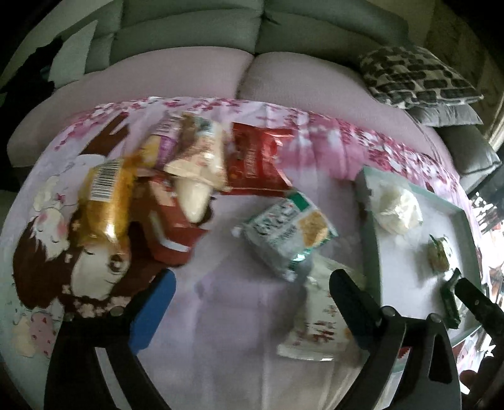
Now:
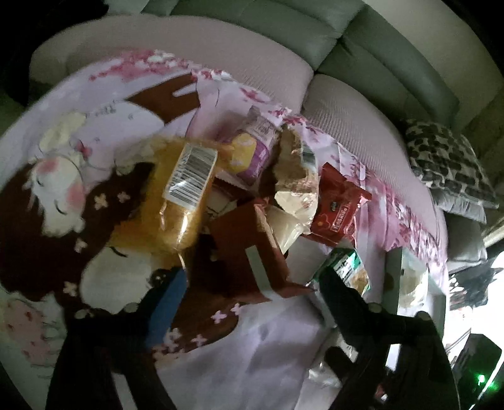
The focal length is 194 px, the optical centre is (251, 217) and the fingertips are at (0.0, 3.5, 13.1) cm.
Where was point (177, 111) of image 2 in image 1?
[114, 144]
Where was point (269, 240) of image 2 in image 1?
[158, 201]
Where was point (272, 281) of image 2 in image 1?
[165, 232]
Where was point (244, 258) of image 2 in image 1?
[150, 223]
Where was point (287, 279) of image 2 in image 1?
[176, 226]
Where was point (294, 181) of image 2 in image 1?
[185, 150]
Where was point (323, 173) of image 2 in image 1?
[234, 133]
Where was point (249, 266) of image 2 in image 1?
[152, 227]
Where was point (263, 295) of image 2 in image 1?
[165, 247]
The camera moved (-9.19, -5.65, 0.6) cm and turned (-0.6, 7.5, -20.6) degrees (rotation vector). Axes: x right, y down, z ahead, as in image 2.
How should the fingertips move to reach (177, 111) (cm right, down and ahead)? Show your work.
Same point in image 1: (114, 144)
Lens distortion: too large to triangulate
Depth by eye ≈ 18.1 cm
Right of the camera ≈ -8.2 cm
Down from the camera ≈ -11.8 cm
From the fingertips = (right, down, depth) − fingertips = (-8.2, -11.8, 18.1) − (0.0, 3.5, 13.1) = (-8.2, -15.3, 5.0) cm
If I closed now, would that point be between the fingertips? no
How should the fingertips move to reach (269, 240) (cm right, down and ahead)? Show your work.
Same point in image 1: (158, 201)
Lens distortion: small
Without the rotation = (158, 201) rotated by (0.6, -7.5, 20.6) degrees = (138, 159)
Shift in x = 138 − 269 = -131 px
Pixels from centre = 138 − 251 = -113 px
Depth = (focal length × move right − pixels from centre × move ahead) ÷ shift = (194 × (-9.19) − (-113) × 0.6) ÷ (-131) = (-1782.86 − (-67.8)) ÷ (-131) = -1715.06 ÷ (-131) = 13.1 cm
Right of the camera = (x − centre x) × depth ÷ focal length = (269 − 251) × 13.1 ÷ 194 = 1.2 cm
Down from the camera = (y − centre y) × depth ÷ focal length = (240 − 217) × 13.1 ÷ 194 = 1.6 cm
From the fingertips = (right, down, depth) − fingertips = (1.2, 1.6, 13.1) − (0.0, 3.5, 13.1) = (1.2, -1.9, 0.0) cm
If I closed now, would that point be between the fingertips? no
